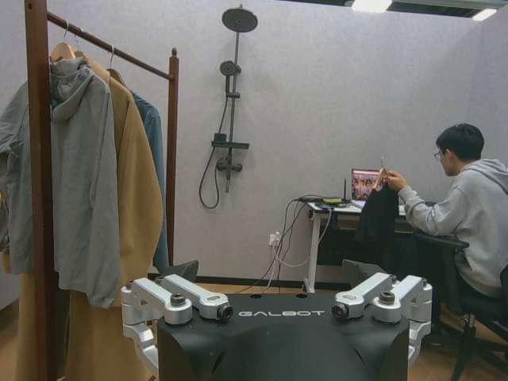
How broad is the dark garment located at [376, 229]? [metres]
0.18 m.
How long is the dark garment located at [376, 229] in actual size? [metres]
0.31 m.
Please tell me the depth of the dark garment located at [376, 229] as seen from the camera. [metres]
1.60 m.
